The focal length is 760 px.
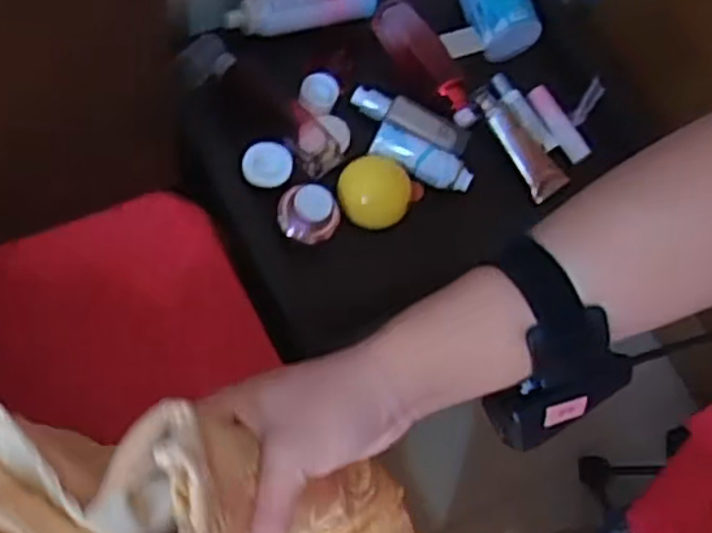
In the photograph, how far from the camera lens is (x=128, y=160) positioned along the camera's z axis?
0.640 metres

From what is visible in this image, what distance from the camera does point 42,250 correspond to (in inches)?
25.16

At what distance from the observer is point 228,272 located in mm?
687

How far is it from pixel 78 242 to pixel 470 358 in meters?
0.418

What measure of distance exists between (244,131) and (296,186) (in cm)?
7.0

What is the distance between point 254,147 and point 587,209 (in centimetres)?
42.5

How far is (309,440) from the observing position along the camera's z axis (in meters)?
0.331

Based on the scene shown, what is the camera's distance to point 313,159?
0.746 meters

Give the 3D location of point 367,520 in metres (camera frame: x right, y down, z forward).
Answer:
(0.008, 0.191, 0.556)

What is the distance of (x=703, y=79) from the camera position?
1.035 m

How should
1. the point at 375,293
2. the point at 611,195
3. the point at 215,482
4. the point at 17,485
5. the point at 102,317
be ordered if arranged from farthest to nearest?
the point at 375,293 > the point at 102,317 > the point at 611,195 > the point at 17,485 > the point at 215,482

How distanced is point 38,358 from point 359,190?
34.6cm

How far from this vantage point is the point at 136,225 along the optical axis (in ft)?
2.177

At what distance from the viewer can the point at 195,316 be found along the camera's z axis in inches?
26.69

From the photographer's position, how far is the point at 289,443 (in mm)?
329

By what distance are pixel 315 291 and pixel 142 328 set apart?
17.0 centimetres

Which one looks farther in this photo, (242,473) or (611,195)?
(611,195)

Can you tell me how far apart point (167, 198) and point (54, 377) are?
189mm

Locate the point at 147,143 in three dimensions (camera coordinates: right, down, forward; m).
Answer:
(-0.178, -0.103, 0.643)

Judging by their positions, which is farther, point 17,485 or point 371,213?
point 371,213

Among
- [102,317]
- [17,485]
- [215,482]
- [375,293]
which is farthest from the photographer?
[375,293]

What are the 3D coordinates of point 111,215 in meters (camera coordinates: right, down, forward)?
(-0.216, -0.045, 0.655)
